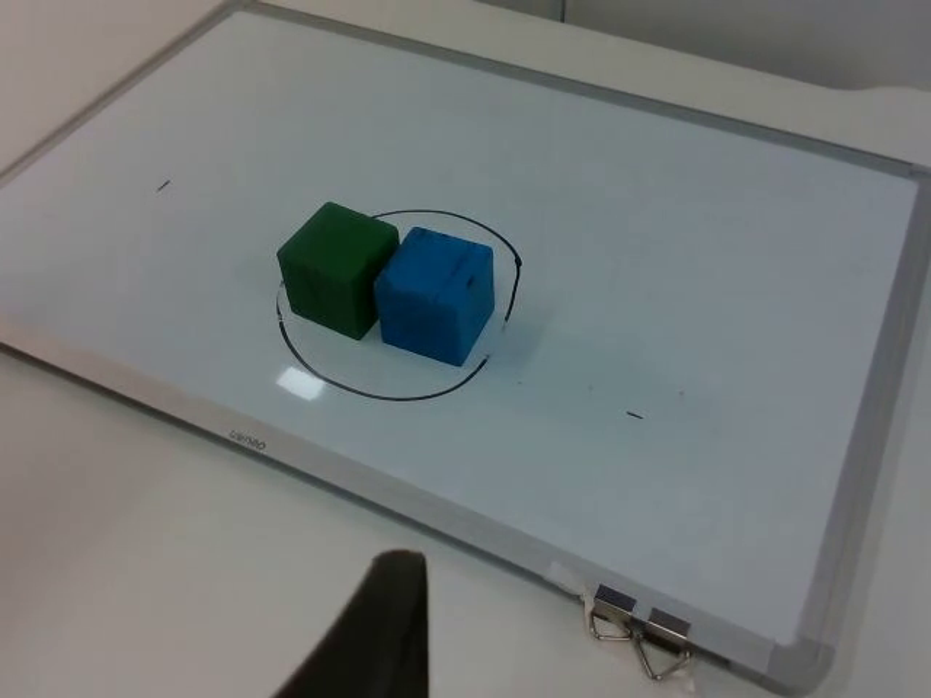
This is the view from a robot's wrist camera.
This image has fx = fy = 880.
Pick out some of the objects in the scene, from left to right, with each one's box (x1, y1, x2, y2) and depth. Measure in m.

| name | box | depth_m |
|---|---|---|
| whiteboard | [0, 15, 916, 644] | 0.474 |
| green cube | [278, 202, 399, 339] | 0.475 |
| blue cube | [374, 227, 495, 366] | 0.457 |
| metal binder clip | [586, 585, 692, 682] | 0.389 |

